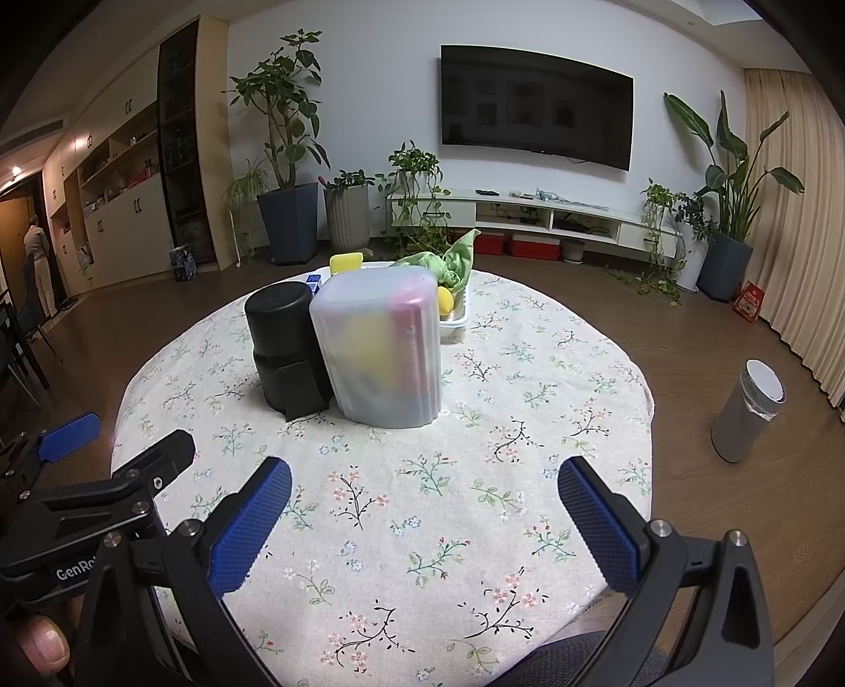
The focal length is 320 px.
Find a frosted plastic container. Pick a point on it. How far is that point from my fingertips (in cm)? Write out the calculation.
Where the fingertips would meet: at (426, 455), depth ≈ 12.9 cm
Frosted plastic container: at (376, 323), depth ≈ 24.1 cm
Forward = object depth - fingertip depth = 24.1 - 12.9 = 11.2 cm
Right of the fingertips ≈ -3.6 cm
Down from the fingertips ≈ -6.9 cm
Straight-line distance = √(forward² + right² + down²) = √(11.2² + (-3.6)² + (-6.9)²) = 13.6 cm
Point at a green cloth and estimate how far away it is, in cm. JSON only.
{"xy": [453, 268], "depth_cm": 45.2}
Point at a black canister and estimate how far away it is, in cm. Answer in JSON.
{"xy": [285, 354], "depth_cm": 27.9}
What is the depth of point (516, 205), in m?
1.74
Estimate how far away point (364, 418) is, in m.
0.29
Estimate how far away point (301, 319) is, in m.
0.27
